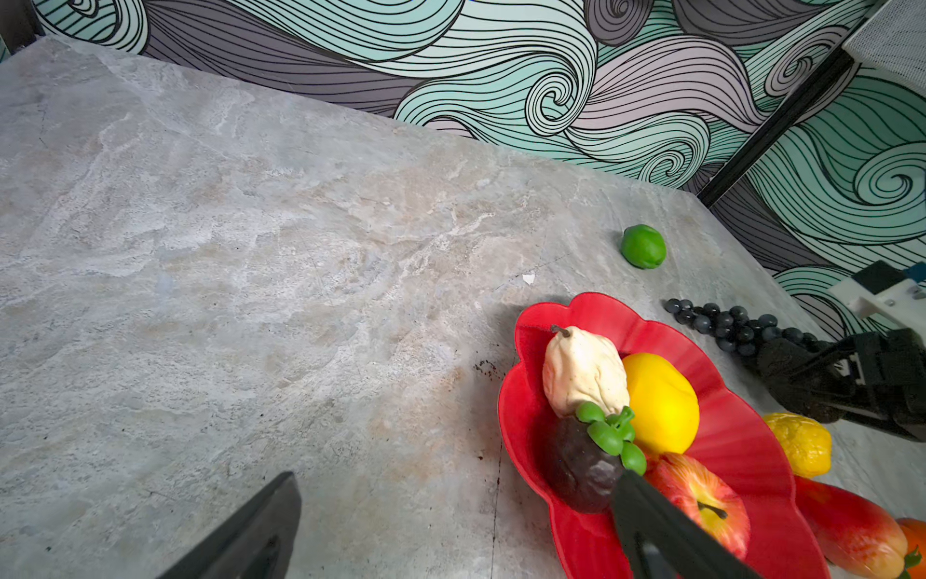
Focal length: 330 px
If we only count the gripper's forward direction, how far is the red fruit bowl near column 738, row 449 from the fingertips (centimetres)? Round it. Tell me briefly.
The red fruit bowl near column 738, row 449: 13 centimeters.
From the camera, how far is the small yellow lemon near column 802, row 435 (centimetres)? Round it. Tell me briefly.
Roughly 30 centimeters from the viewpoint.
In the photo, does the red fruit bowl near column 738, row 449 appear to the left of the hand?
No
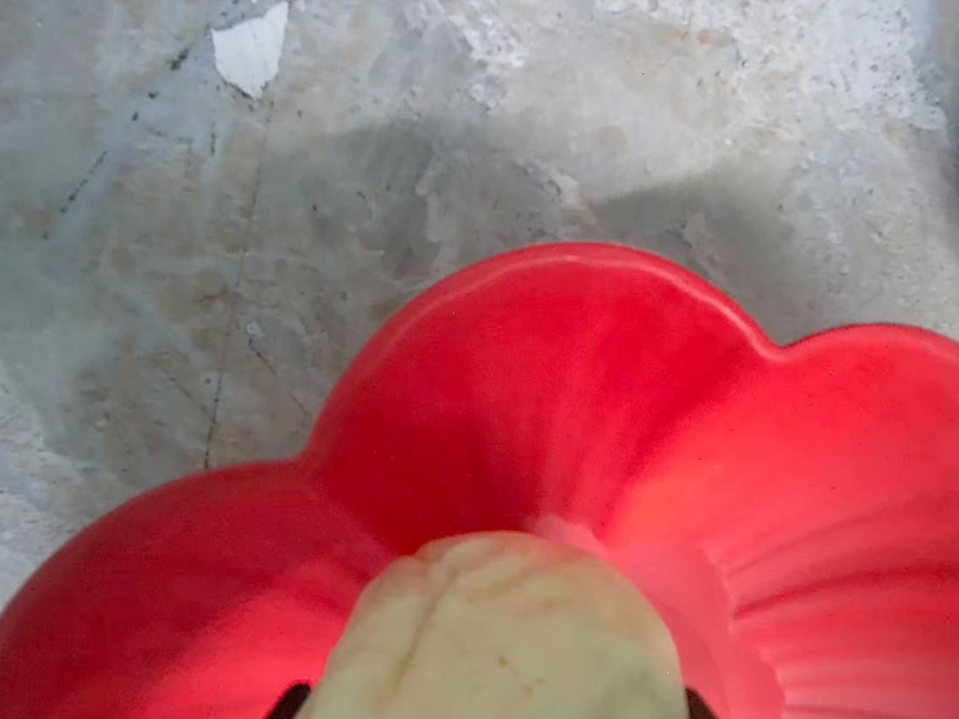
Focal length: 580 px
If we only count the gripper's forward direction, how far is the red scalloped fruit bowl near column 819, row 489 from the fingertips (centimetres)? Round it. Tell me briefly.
The red scalloped fruit bowl near column 819, row 489: 5 centimeters.
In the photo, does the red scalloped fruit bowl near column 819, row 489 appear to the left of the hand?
No
